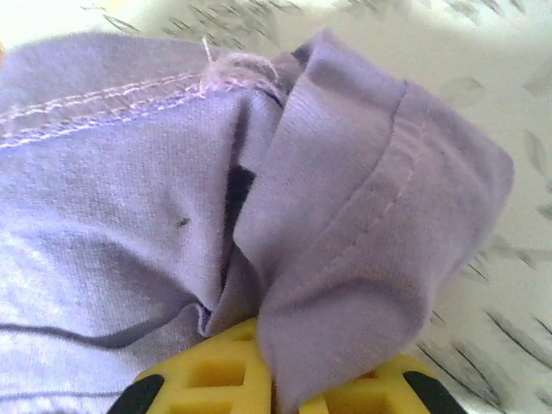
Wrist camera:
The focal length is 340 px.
[request] From the viewpoint of this shot, is the spot at pixel (374, 189) under 3 cm away? True or false?
[reply] False.
[request] From the viewpoint of this shot, is the spot at pixel (403, 323) under 5 cm away? True or false?
[reply] False.
[request] From the viewpoint of this shot, is the spot at pixel (27, 304) under 6 cm away? True or false?
[reply] False.
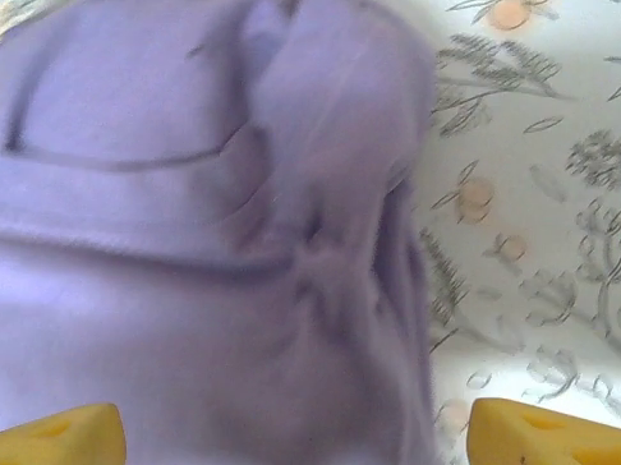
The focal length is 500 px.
[request] From the viewpoint of this shot, is the spot at pixel (185, 193) under 6 cm away? True or false?
[reply] False.
[request] From the viewpoint of this shot, is the spot at pixel (63, 302) under 20 cm away? True or false?
[reply] True.
[request] From the viewpoint of this shot, is the spot at pixel (280, 362) under 6 cm away? True or false?
[reply] False.
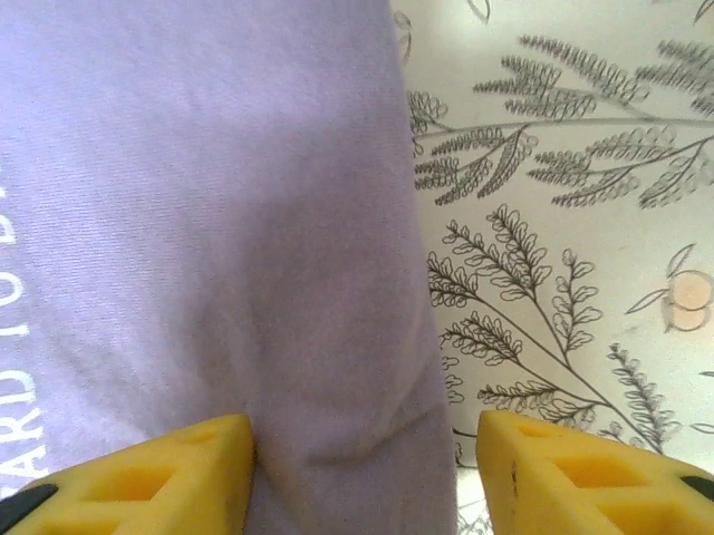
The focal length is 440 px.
[request] From the viewpoint of this shot, is the spot at pixel (615, 91) under 20 cm away? True or false?
[reply] True.
[request] From the viewpoint of this shot, is the spot at pixel (462, 337) under 7 cm away? True or false?
[reply] False.
[request] From the viewpoint of this shot, is the spot at pixel (597, 472) under 10 cm away? True or false?
[reply] True.
